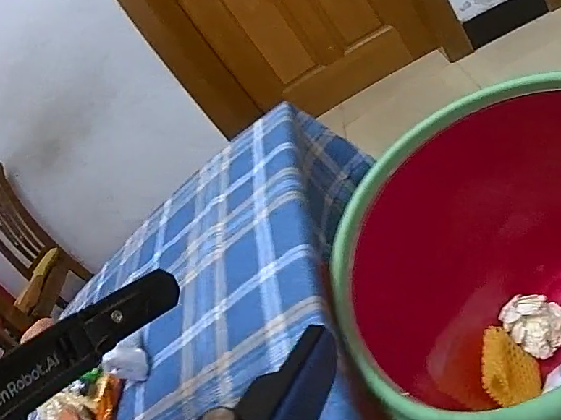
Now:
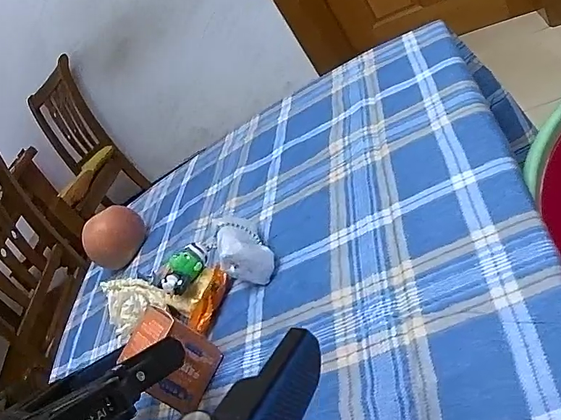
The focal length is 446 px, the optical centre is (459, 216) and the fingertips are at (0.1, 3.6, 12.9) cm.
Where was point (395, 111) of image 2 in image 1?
[234, 207]
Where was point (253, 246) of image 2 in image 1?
[128, 349]
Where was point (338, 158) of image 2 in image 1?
[193, 259]
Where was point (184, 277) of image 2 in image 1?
[86, 381]
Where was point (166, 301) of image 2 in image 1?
[80, 401]
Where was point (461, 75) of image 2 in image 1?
[286, 162]
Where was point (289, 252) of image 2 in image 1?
[159, 350]
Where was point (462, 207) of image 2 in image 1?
[263, 298]
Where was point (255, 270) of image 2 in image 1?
[134, 369]
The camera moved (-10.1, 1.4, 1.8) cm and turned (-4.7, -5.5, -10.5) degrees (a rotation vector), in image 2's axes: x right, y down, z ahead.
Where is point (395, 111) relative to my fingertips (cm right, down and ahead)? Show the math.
Match in image 1: (234, 207)
Lens distortion: too large to triangulate
Depth ~ 34.5 cm
Right of the camera ~ -5.1 cm
Down from the camera ~ -8.4 cm
Offset = (right, down, depth) - fingertips = (-5.1, -8.4, 34.5) - (0.1, 3.6, 12.9) = (-5.2, -12.0, 21.6) cm
Between the fingers? no
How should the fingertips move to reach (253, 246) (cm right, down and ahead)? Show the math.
Match in image 1: (128, 349)
Lens distortion: too large to triangulate
Depth ~ 26.2 cm
Right of the camera ~ -13.1 cm
Down from the camera ~ 1.9 cm
Offset = (right, down, depth) - fingertips = (-13.1, 1.9, 26.2) - (0.1, 3.6, 12.9) = (-13.2, -1.7, 13.3) cm
Between the fingers? no
